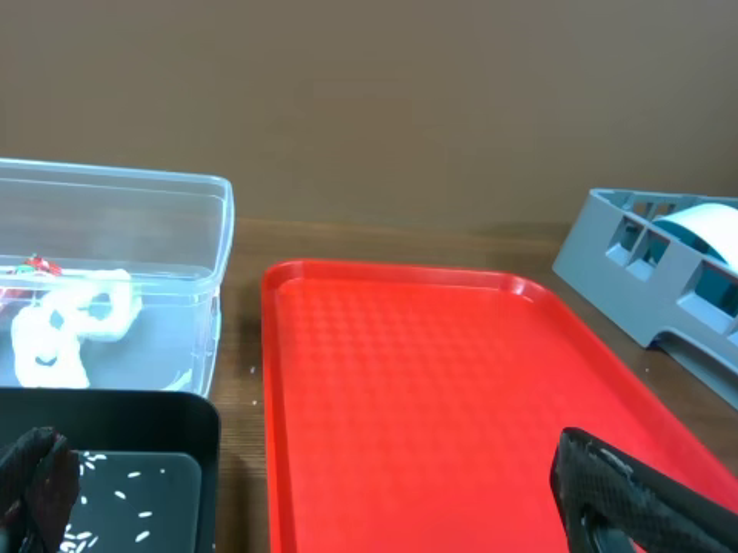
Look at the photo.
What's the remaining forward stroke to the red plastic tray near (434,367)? That'd be 26 cm.
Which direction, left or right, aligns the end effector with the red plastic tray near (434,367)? I'd say right.
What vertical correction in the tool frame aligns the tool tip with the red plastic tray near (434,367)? It's 17 cm down in the gripper's frame.
